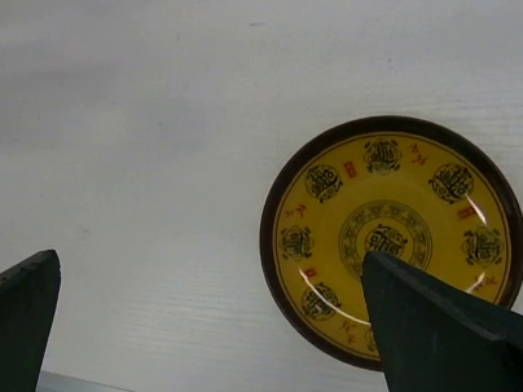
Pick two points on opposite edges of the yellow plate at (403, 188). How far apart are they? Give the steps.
Actual span: about 15.0 cm
Opposite edges: (270, 290), (503, 177)
Span in pixels = sqrt((503 - 270)^2 + (290 - 177)^2) = 259 px
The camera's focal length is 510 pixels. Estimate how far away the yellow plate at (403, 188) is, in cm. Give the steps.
Distance from the camera = focal length * actual span / span in pixels = 510 * 15.0 / 259 = 29.5 cm
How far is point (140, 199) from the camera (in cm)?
38.7
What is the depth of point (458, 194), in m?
0.29
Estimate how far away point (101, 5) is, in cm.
41.4
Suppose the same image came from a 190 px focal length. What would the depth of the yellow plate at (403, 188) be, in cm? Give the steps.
Distance from the camera = focal length * actual span / span in pixels = 190 * 15.0 / 259 = 11.0 cm
